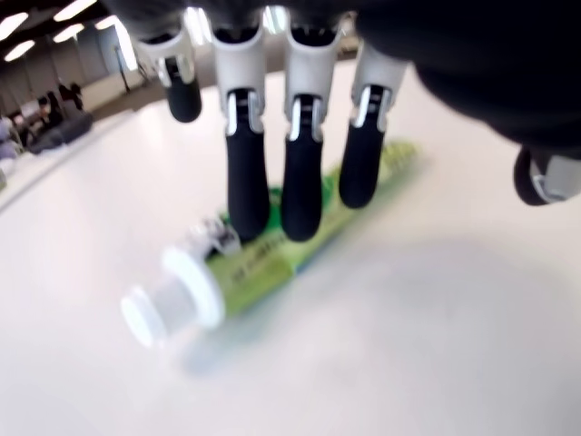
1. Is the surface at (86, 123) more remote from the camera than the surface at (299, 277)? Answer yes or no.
yes
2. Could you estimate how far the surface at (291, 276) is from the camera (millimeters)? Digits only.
153
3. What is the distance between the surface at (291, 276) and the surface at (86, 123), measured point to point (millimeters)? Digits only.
599
